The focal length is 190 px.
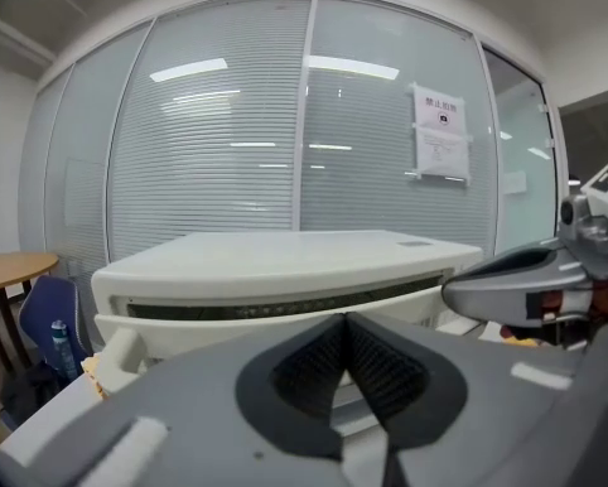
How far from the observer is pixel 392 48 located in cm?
59.7

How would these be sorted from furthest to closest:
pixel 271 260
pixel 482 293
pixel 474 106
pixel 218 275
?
pixel 474 106 > pixel 271 260 > pixel 218 275 > pixel 482 293

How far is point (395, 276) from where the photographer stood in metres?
0.165

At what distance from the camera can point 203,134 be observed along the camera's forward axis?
2.413 ft

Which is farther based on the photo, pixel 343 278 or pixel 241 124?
pixel 241 124

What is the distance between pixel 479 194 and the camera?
2.328ft

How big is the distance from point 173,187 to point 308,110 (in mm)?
693

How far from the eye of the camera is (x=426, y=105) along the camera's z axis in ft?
2.092

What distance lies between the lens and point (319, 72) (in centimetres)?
65.8

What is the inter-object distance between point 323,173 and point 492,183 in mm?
935

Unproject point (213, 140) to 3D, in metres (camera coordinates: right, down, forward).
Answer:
(-0.408, -0.435, 0.738)

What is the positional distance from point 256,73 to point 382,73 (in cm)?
59.4

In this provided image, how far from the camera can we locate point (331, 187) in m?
0.753

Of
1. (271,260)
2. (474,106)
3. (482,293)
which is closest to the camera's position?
(482,293)

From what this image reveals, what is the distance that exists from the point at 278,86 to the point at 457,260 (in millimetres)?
924

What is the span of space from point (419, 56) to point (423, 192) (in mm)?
762

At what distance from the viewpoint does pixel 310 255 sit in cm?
19.4

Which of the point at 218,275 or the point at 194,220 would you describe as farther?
the point at 194,220

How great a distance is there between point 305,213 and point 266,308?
65.2cm

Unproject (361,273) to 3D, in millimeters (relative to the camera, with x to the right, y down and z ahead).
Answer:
(48, 26, 156)

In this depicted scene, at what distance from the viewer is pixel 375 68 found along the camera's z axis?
63.2cm

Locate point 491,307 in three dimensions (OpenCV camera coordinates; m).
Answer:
(0.116, 0.045, 0.085)
